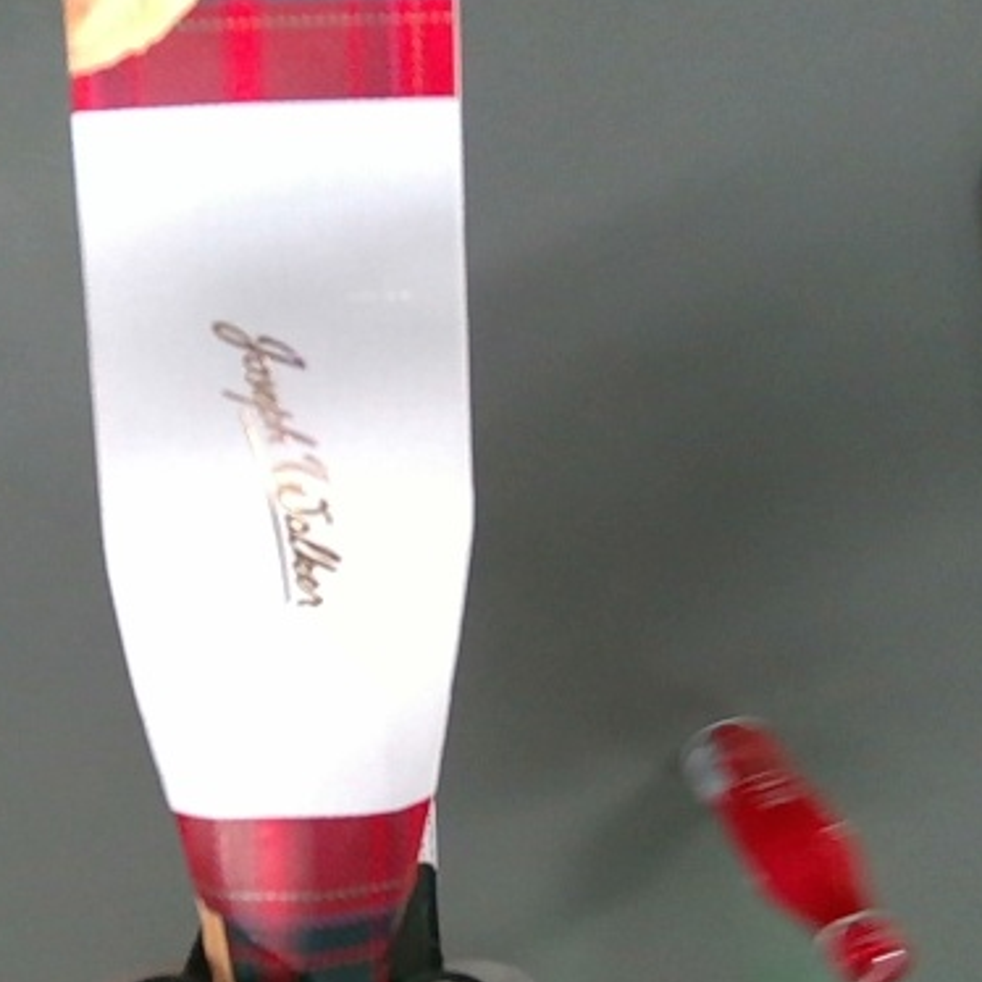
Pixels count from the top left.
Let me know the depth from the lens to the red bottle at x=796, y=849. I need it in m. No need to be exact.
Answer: 0.51 m
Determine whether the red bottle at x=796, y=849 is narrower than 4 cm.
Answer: no
